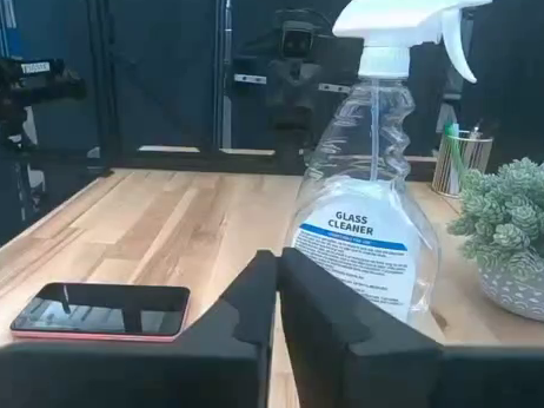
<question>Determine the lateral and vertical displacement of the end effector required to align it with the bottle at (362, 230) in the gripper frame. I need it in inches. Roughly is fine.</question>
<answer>3 inches right, then 2 inches down</answer>
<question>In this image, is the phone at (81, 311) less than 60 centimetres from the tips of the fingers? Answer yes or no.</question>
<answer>yes</answer>
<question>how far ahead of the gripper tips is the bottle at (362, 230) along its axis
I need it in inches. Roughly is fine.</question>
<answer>5 inches</answer>
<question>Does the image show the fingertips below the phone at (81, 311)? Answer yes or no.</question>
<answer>no</answer>
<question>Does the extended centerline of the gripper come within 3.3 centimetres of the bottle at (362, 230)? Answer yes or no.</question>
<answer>no</answer>
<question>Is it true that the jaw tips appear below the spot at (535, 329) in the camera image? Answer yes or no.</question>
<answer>no</answer>
